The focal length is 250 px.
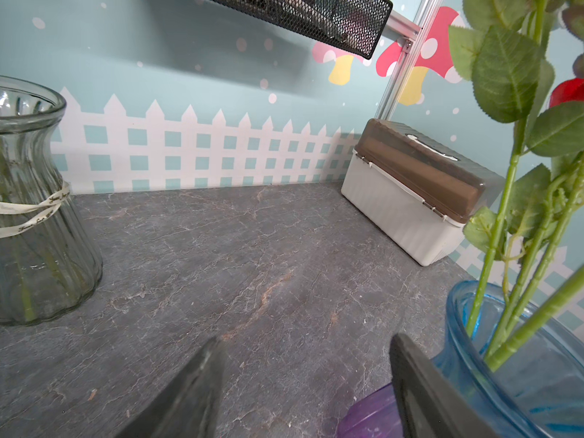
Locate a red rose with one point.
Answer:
(574, 90)

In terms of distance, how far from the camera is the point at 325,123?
701 millimetres

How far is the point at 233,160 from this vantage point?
612mm

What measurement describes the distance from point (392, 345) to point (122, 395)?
0.29 meters

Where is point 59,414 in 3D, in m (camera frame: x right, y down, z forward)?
(-0.206, 0.163, 0.235)

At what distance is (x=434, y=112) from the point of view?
2.156ft

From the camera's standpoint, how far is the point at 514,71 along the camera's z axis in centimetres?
14.9

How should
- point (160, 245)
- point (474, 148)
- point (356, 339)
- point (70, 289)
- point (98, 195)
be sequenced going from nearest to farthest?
1. point (70, 289)
2. point (356, 339)
3. point (160, 245)
4. point (98, 195)
5. point (474, 148)

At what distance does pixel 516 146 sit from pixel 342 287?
33.1cm

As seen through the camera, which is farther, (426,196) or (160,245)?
(426,196)

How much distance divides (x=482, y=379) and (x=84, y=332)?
36.9cm

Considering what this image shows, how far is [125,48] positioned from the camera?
403mm

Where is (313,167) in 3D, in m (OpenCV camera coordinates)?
(0.072, -0.155, 0.773)

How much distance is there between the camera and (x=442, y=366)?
0.15 metres

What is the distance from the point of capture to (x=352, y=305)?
417mm

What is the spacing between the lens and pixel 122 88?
429mm

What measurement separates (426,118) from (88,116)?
78.0 cm

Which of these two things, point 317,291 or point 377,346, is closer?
point 377,346
